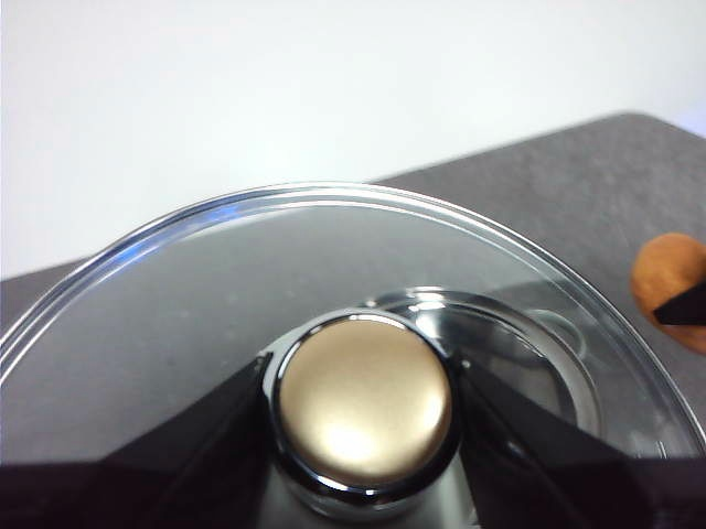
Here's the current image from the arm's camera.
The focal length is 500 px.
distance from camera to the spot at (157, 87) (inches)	26.6
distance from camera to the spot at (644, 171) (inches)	35.2
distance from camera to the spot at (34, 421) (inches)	7.5
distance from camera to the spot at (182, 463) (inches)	3.1
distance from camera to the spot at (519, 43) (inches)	33.8
